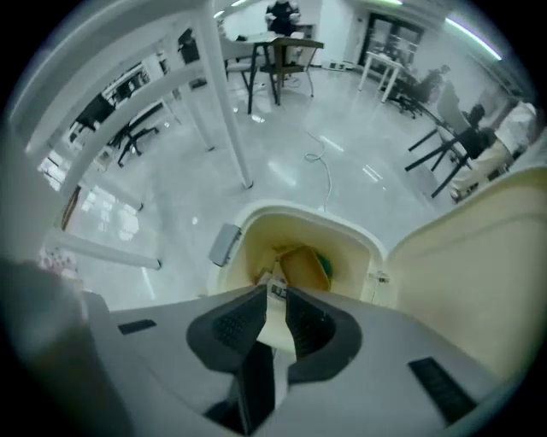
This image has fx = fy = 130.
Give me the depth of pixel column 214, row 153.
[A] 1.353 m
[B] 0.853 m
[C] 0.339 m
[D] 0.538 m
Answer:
B
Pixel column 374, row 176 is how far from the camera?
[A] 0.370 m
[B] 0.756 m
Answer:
B
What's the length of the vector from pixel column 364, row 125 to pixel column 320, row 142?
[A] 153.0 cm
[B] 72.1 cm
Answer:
B
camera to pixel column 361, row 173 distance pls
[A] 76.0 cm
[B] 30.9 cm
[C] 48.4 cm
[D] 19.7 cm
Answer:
A
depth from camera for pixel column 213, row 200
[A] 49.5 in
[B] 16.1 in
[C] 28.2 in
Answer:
C
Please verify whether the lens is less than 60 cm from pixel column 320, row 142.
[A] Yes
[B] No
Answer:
B
